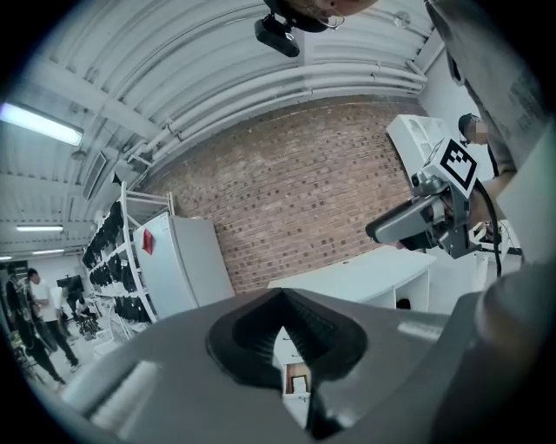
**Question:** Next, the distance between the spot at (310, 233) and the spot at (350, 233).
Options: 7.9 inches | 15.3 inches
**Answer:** 15.3 inches

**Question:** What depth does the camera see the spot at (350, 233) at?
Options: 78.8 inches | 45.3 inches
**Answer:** 45.3 inches

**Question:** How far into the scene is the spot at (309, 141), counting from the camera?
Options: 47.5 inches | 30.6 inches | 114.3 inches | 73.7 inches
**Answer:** 47.5 inches

